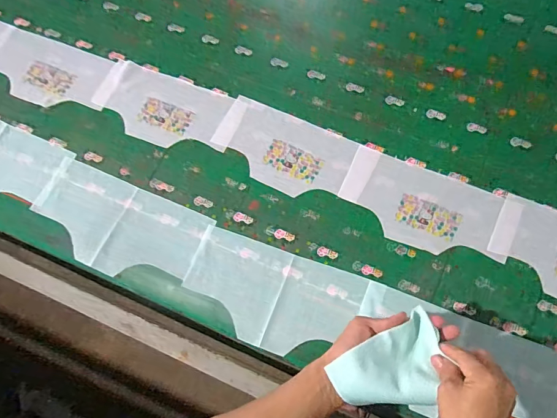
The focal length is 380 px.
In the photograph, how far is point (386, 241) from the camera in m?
0.601

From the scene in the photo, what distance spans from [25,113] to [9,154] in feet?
0.302

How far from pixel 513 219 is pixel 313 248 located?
32.3 centimetres

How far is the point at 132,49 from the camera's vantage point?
2.678 feet

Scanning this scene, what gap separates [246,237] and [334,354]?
0.857ft

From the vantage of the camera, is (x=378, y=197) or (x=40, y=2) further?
(x=40, y=2)

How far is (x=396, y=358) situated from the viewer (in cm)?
44.0

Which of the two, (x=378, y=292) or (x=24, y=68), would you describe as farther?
(x=24, y=68)

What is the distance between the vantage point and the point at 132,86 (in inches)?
30.70

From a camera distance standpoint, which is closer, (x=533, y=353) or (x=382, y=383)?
(x=382, y=383)

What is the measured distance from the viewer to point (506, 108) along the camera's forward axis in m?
0.642

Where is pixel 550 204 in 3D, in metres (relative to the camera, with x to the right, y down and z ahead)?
(0.439, -0.008, 0.572)

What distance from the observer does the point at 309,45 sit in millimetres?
755

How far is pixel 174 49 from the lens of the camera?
812mm

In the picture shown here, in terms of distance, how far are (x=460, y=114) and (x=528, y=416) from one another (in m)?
0.487

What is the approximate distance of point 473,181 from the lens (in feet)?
1.996

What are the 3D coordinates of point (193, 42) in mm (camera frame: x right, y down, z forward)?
(-157, -319, 811)

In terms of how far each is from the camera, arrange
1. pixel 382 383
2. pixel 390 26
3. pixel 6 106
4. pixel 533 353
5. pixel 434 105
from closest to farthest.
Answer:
1. pixel 382 383
2. pixel 533 353
3. pixel 434 105
4. pixel 390 26
5. pixel 6 106

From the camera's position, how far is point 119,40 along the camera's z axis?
0.834 metres

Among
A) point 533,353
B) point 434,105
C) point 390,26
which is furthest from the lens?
point 390,26

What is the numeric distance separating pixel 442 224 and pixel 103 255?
55.4 cm

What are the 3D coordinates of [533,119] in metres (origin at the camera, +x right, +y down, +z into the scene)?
(0.438, -0.153, 0.625)

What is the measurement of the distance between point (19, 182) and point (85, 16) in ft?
1.213
